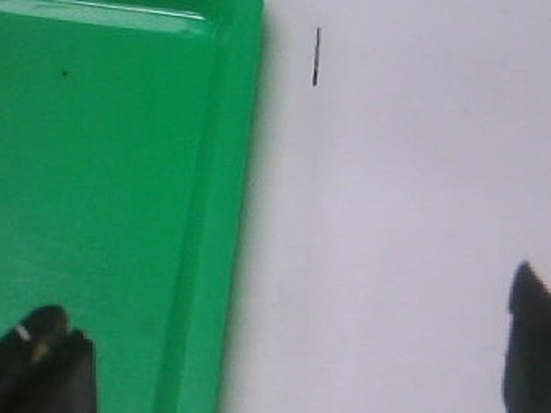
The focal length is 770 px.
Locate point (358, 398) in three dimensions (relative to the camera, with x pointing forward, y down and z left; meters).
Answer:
(0.320, 0.077, -0.034)

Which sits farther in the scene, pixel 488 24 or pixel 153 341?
pixel 488 24

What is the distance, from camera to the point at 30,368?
3.71 inches

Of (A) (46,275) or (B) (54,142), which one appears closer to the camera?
(A) (46,275)

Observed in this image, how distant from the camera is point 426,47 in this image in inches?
15.99

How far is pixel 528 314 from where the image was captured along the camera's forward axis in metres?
0.105

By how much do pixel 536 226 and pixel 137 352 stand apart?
0.620 feet

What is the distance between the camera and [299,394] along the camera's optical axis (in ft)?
1.046

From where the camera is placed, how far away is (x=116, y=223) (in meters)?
0.344

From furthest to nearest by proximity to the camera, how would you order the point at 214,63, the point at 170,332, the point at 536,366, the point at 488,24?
1. the point at 488,24
2. the point at 214,63
3. the point at 170,332
4. the point at 536,366

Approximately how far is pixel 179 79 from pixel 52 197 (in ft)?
0.282

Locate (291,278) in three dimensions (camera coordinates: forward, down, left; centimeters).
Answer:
(34.1, 3.1, -0.7)

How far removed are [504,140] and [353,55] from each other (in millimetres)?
88

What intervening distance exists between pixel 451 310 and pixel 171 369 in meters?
0.124

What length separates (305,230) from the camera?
0.352 meters

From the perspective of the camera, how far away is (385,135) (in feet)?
1.244

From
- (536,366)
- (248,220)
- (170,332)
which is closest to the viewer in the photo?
(536,366)

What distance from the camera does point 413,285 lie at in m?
0.345

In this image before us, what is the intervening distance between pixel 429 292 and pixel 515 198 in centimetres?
6.7

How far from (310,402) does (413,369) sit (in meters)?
0.046

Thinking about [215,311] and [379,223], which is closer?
[215,311]

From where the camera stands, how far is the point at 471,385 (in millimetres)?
327

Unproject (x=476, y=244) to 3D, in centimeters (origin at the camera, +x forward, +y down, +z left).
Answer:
(35.6, 1.7, -9.2)
